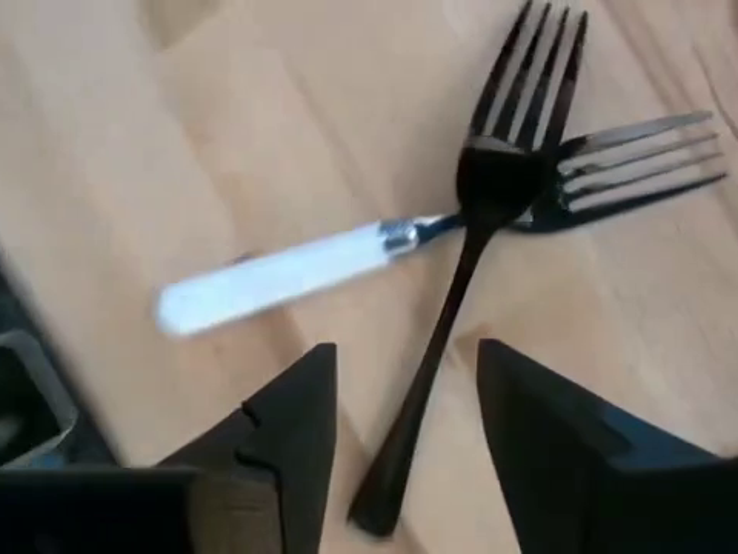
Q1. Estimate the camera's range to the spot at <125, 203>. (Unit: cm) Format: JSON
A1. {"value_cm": 17.3}

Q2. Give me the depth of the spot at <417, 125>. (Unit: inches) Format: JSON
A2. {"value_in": 5.8}

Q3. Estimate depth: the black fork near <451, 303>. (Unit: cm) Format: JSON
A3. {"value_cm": 15.1}

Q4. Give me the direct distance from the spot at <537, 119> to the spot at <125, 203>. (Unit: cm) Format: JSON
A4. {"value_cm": 13.7}

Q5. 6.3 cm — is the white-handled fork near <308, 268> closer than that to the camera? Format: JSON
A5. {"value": false}

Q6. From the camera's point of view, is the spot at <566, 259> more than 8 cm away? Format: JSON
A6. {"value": true}

